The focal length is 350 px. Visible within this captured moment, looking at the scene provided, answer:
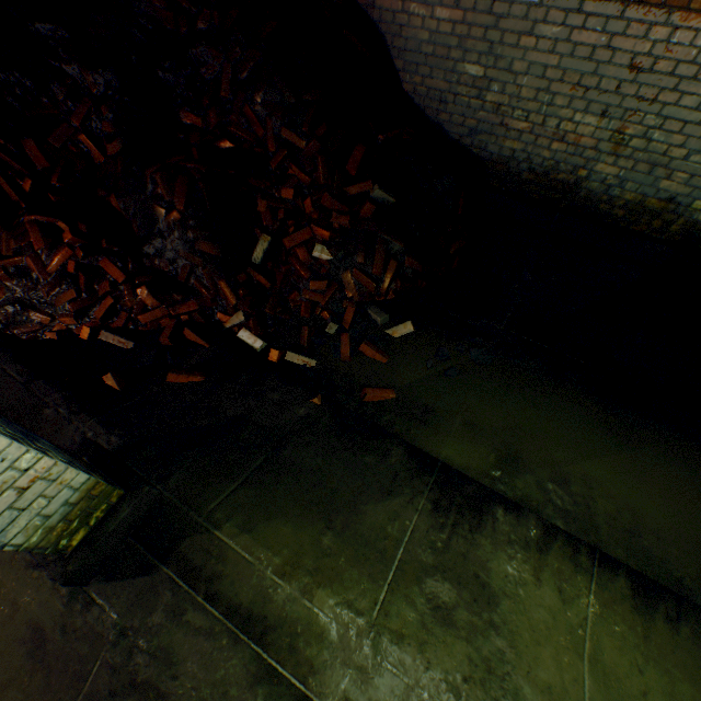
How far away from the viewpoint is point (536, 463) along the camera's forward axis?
10.1ft

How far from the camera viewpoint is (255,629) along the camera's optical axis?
205 centimetres

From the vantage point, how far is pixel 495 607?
7.62 feet

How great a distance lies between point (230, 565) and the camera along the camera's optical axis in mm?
2223

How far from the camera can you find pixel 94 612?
2.09 m

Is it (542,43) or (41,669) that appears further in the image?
(542,43)

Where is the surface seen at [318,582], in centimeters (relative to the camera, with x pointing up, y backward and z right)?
(-145, -219, -20)

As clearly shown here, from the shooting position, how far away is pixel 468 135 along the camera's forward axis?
12.9 ft

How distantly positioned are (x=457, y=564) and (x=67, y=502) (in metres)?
2.45

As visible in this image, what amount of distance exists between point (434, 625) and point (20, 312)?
14.2ft

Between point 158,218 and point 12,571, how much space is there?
2978 mm

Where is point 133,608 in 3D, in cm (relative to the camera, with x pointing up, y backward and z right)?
(-154, -210, -130)

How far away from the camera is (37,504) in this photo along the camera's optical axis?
1.73m

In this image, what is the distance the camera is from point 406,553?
97.7 inches

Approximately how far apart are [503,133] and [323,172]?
77.5 inches

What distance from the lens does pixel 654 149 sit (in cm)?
321

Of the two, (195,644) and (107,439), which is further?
(107,439)

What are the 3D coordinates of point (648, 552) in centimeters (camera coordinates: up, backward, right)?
(-155, -270, 230)

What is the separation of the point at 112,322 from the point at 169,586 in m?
2.54

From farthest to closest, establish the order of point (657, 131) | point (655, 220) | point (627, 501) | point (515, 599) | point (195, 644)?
point (655, 220), point (657, 131), point (627, 501), point (515, 599), point (195, 644)

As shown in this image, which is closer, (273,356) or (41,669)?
(41,669)

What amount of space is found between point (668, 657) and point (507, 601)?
1015 mm

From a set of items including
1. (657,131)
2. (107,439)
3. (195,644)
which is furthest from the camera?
(657,131)
